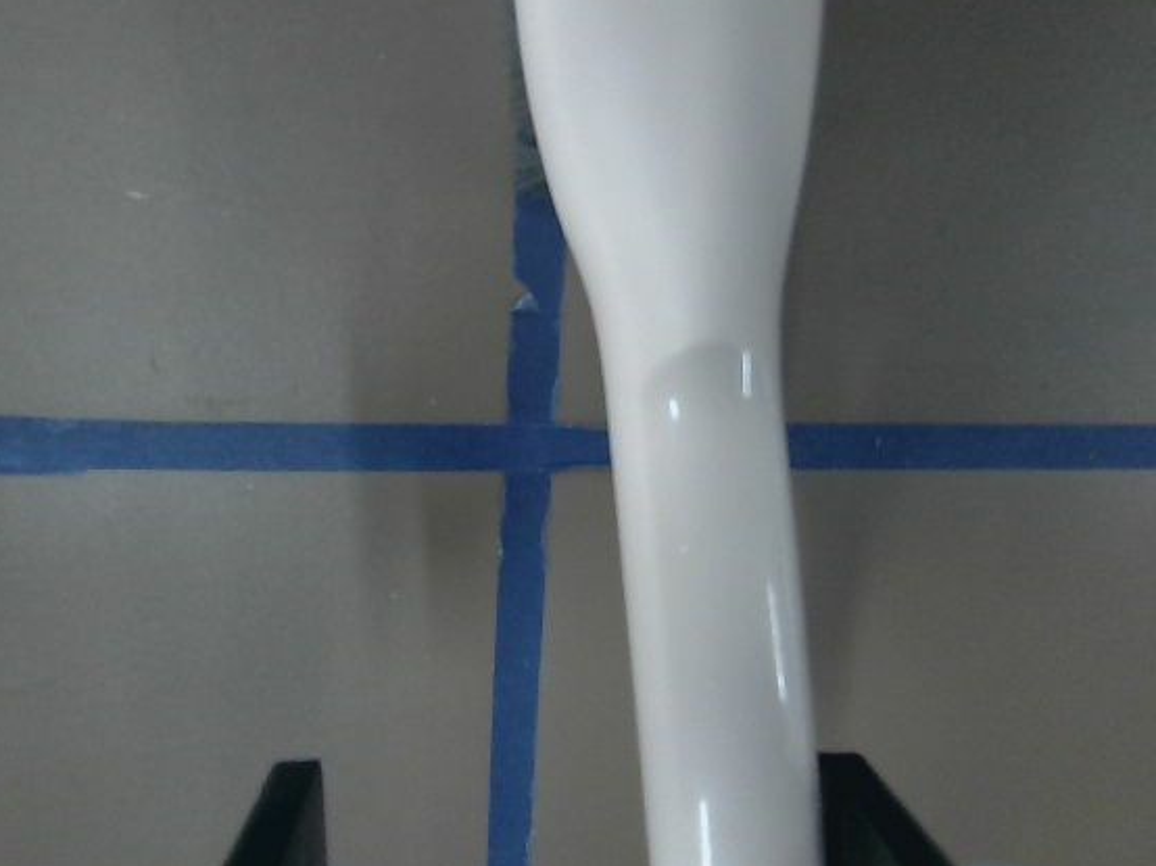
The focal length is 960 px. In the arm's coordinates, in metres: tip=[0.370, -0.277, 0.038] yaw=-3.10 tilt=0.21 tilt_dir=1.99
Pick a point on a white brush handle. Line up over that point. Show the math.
White brush handle: pixel (670, 51)
Where the gripper would land: (532, 658)
Offset right in the picture ≈ 0.010 m
Offset up in the picture ≈ 0.115 m
Picture right, in the arm's axes = (cos(yaw), sin(yaw)) = (cos(-3.10), sin(-3.10)) = (-0.999, -0.042)
Picture up, in the arm's axes = (-sin(yaw), cos(yaw)) = (0.042, -0.999)
Move = offset right · picture right + offset up · picture up = 0.010 · (-0.999, -0.042) + 0.115 · (0.042, -0.999) = (-0.005, -0.115) m
Goal = tip + move = (0.370, -0.277) + (-0.005, -0.115) = (0.365, -0.392) m
Distance to move = √((-0.005)² + (-0.115)²) = 0.115 m
Lined up before the move (within 0.02 m)? 0.115 ≥ 0.02, so no
